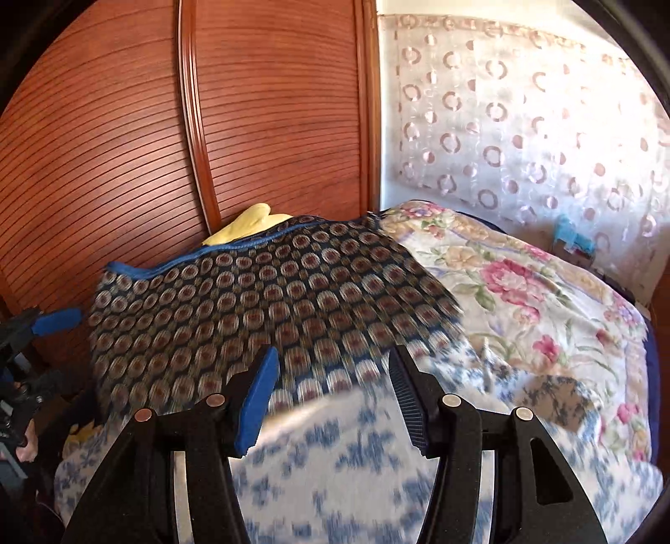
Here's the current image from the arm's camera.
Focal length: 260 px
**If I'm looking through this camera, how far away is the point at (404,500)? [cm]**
The camera is 14.9 centimetres from the point at (404,500).

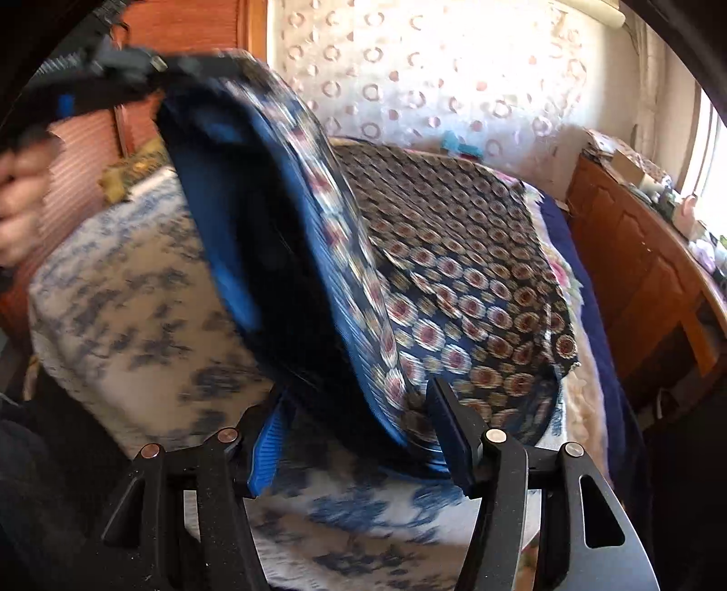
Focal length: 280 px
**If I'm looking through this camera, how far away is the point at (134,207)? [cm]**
The camera is 31.6 centimetres from the point at (134,207).

